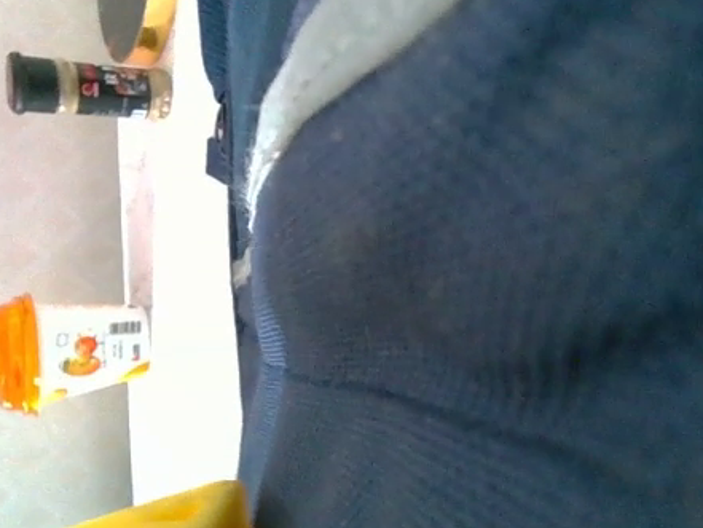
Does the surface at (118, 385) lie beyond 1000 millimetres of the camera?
no
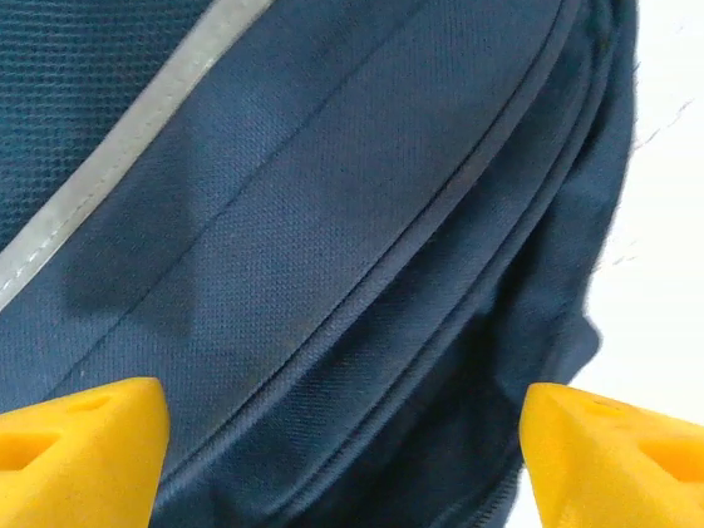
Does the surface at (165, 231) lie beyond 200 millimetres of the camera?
no
